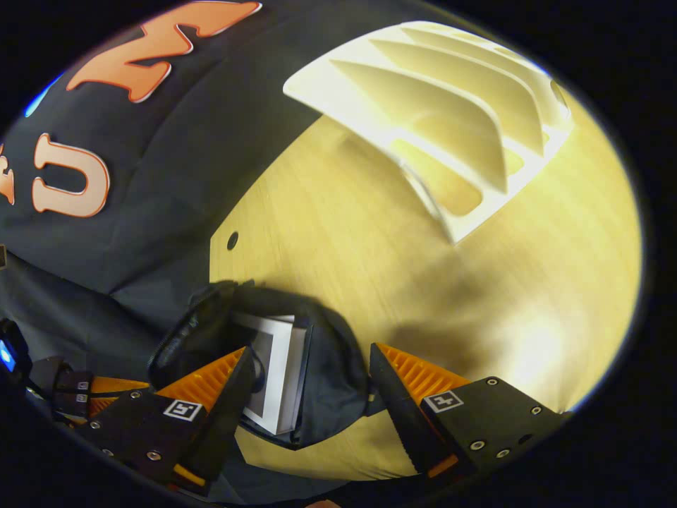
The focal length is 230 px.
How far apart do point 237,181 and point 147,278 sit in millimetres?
548

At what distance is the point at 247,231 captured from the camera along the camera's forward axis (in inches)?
19.54

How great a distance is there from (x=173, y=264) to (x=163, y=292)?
149 mm

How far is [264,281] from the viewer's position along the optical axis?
38.9cm

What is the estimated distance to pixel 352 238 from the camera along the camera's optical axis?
0.993 feet

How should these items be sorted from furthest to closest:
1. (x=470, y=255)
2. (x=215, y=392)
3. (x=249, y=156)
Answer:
(x=249, y=156) > (x=470, y=255) > (x=215, y=392)

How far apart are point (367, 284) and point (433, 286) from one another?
81 millimetres

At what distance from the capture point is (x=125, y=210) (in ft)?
1.314

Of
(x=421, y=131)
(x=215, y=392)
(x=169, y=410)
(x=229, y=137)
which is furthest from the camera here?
(x=229, y=137)

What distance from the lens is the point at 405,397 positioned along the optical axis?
0.083 metres

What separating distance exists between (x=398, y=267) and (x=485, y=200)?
128 mm

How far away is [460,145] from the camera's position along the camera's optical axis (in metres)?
0.215

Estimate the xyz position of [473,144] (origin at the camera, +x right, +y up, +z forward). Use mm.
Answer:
(167, 145, 202)

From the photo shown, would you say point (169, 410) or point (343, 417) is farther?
point (343, 417)

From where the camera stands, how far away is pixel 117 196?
0.355 m

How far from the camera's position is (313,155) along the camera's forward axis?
0.429 metres

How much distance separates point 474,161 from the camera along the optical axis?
0.200 m

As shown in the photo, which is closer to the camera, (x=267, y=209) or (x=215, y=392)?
(x=215, y=392)

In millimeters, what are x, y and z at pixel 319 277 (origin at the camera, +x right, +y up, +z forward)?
(-26, -37, 314)

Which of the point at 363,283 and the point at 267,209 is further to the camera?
the point at 267,209

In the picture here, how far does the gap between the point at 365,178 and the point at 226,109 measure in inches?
13.98

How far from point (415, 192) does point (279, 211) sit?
0.276m

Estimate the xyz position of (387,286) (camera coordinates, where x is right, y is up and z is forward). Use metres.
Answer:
(0.055, -0.040, 0.247)
